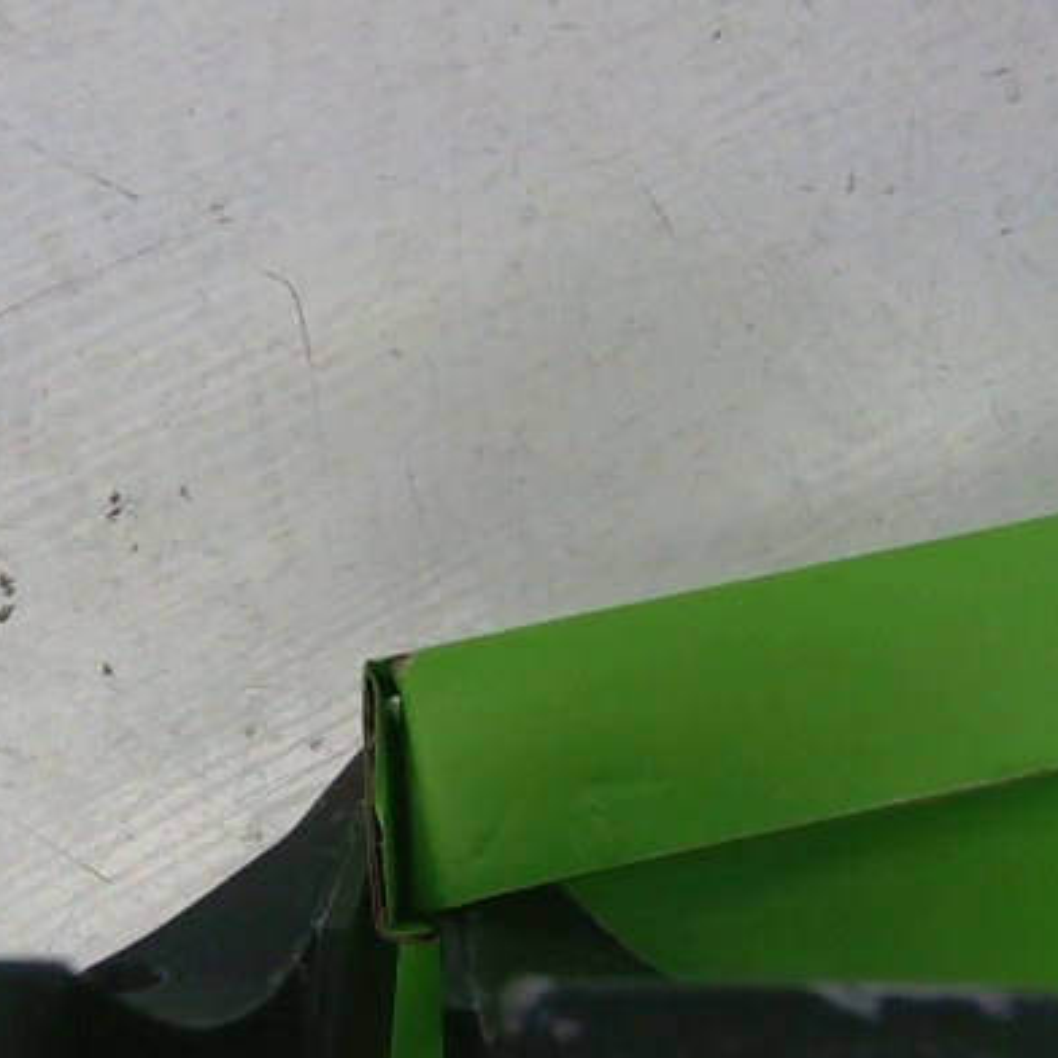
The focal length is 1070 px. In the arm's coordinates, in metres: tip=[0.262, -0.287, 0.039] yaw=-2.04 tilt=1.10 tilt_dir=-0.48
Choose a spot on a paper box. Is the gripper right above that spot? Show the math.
Paper box: pixel (867, 676)
Spot straight below the gripper: (420, 781)
Offset right in the picture ≈ 0.042 m
Offset up in the picture ≈ 0.004 m
Picture right, in the arm's axes = (cos(yaw), sin(yaw)) = (cos(-2.04), sin(-2.04)) = (-0.452, -0.892)
Picture up, in the arm's axes = (-sin(yaw), cos(yaw)) = (0.892, -0.452)
Move = offset right × picture right + offset up × picture up = 0.042 × (-0.452, -0.892) + 0.004 × (0.892, -0.452) = (-0.015, -0.039) m
New position = tip + move = (0.262, -0.287) + (-0.015, -0.039) = (0.247, -0.326) m
Length of the move = √((-0.015)² + (-0.039)²) = 0.042 m
Lined up (within 0.02 m)? 0.042 ≥ 0.02, so no
